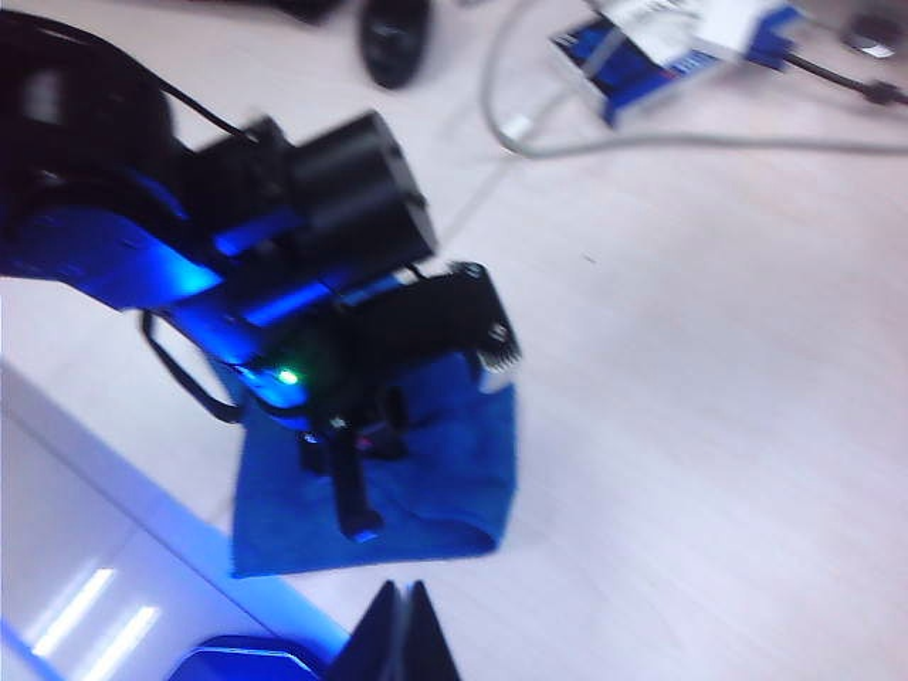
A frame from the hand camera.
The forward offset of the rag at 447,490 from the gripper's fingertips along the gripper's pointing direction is 21 centimeters.
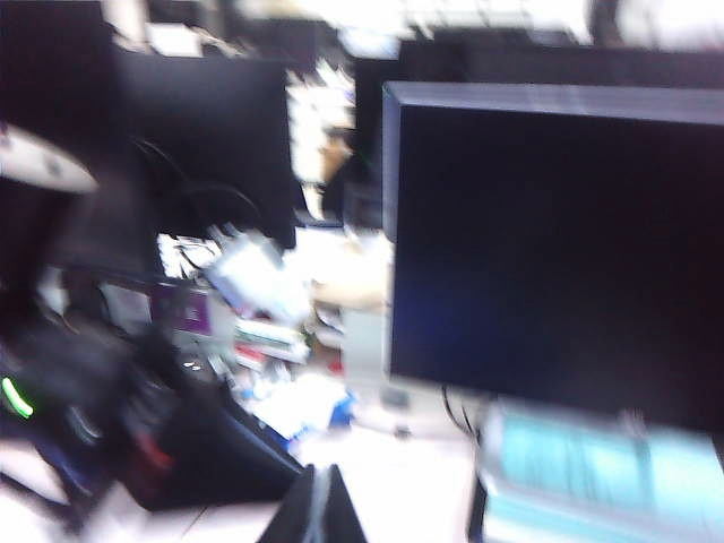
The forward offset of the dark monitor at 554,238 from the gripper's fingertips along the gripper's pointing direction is 37 centimeters.
